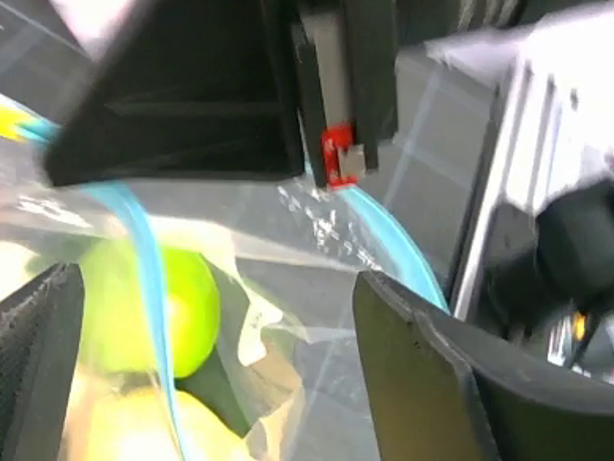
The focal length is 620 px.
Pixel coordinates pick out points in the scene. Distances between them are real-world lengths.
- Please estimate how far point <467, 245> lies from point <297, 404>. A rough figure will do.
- about 22 centimeters
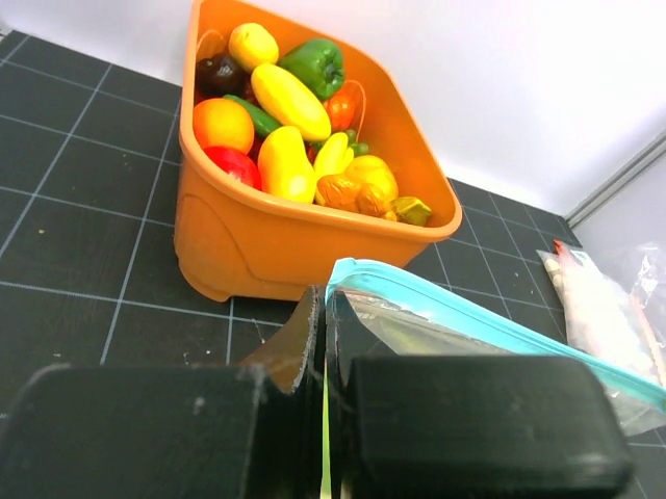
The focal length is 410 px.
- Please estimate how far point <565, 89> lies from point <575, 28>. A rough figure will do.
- about 11 centimeters
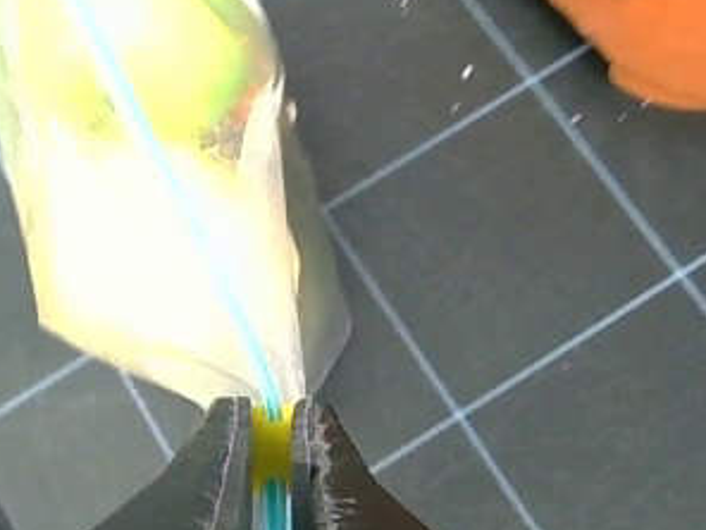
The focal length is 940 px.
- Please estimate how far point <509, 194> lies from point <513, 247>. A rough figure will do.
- about 2 centimeters
